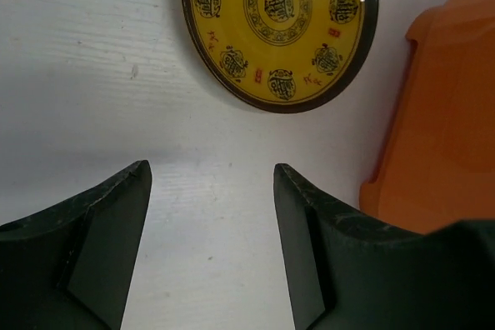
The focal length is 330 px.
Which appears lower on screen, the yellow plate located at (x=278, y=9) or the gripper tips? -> the gripper tips
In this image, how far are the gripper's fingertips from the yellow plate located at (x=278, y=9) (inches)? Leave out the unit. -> 5.5
